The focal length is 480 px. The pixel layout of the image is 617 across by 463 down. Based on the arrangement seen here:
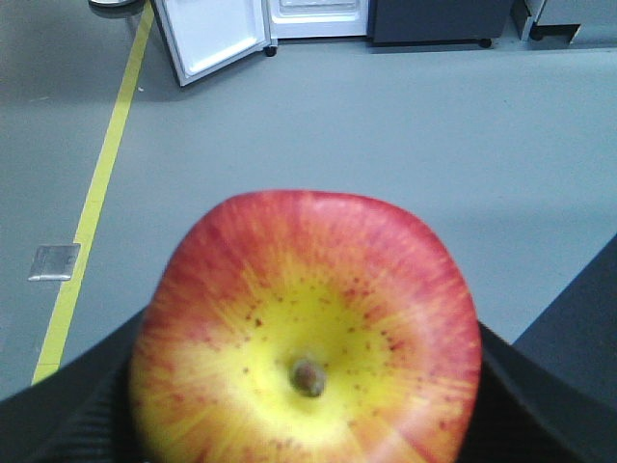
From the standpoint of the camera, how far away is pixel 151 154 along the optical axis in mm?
1555

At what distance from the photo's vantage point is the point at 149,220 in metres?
1.407

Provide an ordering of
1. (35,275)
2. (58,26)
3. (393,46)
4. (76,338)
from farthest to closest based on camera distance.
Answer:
1. (58,26)
2. (393,46)
3. (35,275)
4. (76,338)

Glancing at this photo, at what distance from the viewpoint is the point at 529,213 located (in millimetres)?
1381

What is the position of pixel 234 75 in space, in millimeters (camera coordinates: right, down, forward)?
(-269, -524, 1769)

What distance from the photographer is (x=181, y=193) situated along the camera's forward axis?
146.1 cm

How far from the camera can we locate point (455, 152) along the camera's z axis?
59.89 inches

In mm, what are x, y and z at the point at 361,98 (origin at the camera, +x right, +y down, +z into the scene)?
(189, -416, 1677)

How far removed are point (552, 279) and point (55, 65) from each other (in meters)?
1.868

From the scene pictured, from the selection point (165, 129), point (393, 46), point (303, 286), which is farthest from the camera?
point (393, 46)

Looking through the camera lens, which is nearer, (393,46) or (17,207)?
(17,207)

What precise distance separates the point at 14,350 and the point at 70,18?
144.8 cm

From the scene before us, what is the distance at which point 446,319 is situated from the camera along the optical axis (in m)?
0.089

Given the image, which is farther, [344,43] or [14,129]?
[344,43]

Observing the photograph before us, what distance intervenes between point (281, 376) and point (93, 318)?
1.296 metres

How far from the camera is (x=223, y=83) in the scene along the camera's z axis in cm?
174.6

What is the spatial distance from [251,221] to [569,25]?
2078mm

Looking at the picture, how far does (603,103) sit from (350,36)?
92.8 centimetres

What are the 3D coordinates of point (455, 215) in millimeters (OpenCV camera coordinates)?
(430, -4, 1386)

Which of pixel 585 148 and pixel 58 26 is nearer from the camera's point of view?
pixel 585 148

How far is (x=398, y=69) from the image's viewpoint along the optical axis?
175.8 centimetres

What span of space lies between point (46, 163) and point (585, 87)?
183.9 cm

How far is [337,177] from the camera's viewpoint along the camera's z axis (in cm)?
147.6
